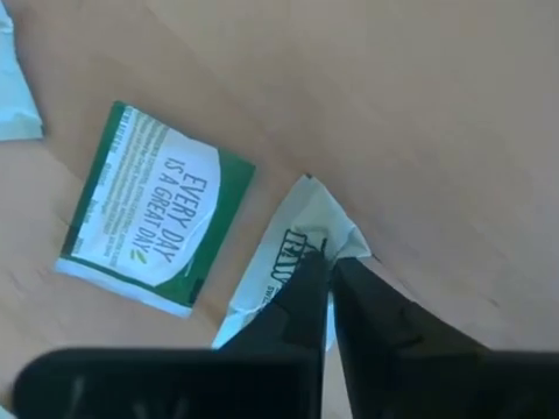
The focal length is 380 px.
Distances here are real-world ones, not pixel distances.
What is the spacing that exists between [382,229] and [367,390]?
50 mm

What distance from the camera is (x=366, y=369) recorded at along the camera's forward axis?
72mm

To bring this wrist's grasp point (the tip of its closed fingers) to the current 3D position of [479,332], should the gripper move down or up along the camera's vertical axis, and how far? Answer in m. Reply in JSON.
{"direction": "down", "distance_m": 0.021}

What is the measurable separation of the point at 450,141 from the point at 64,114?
0.11 m

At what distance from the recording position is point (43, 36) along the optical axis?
100 mm

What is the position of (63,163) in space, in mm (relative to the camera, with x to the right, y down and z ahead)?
(-61, -13, 109)

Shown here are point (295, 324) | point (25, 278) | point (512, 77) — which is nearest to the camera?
point (295, 324)

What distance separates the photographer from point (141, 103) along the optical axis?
10.4 cm

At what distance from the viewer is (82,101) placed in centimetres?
10.4

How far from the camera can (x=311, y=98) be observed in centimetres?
10.2

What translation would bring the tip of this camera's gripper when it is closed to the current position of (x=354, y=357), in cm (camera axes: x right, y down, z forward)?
(0.2, 1.3, -2.9)

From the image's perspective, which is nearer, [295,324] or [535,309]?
[295,324]

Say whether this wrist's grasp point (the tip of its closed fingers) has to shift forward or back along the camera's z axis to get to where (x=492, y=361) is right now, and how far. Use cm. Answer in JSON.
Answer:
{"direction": "back", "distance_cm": 7.4}

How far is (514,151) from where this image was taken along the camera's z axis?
0.339 feet

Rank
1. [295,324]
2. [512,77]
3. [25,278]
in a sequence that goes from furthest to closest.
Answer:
[25,278], [512,77], [295,324]

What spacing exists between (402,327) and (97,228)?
8.9cm

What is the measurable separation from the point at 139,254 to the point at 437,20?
0.10 metres

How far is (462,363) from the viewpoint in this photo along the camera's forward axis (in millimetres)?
40

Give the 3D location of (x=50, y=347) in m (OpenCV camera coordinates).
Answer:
(-0.074, 0.045, 0.124)

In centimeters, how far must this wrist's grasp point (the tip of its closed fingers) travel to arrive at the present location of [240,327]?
3.3

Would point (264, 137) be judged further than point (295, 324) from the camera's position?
Yes

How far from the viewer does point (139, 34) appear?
3.92 inches

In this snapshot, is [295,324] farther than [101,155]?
No

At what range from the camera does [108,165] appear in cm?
10.6

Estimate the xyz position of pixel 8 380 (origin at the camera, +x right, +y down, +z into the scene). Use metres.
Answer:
(-0.090, 0.057, 0.128)
